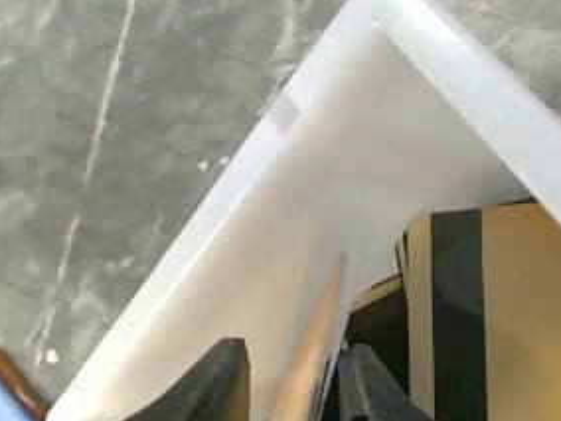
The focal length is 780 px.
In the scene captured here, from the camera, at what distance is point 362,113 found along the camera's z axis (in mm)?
153

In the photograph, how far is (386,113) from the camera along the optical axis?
0.513ft

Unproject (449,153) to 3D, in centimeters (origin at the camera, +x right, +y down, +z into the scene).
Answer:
(4.0, -1.3, 18.4)

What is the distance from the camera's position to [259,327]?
0.196 meters

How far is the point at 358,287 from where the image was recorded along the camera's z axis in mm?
208

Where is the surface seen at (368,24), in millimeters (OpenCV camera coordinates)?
(16, -33, 142)

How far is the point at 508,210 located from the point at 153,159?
0.161 metres

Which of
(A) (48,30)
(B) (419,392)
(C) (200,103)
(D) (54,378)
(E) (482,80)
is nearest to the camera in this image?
(E) (482,80)

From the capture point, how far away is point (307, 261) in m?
0.185

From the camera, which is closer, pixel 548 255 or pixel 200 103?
pixel 548 255

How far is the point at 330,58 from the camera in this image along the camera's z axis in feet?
0.482

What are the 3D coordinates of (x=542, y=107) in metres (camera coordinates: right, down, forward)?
(0.041, -0.016, 0.119)

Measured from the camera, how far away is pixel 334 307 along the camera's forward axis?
20.5 cm

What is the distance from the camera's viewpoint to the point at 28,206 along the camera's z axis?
36.6 centimetres

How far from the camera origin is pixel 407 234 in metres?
0.196

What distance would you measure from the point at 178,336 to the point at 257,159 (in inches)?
2.03

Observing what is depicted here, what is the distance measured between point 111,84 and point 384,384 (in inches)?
9.60

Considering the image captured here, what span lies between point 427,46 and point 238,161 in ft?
0.151

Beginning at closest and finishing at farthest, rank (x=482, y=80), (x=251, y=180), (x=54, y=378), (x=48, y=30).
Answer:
(x=482, y=80) < (x=251, y=180) < (x=54, y=378) < (x=48, y=30)

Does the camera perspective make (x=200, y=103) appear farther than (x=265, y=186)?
Yes

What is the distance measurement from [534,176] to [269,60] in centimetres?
16.2

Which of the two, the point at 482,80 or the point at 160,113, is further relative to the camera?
the point at 160,113

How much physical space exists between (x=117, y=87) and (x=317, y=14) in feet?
0.351
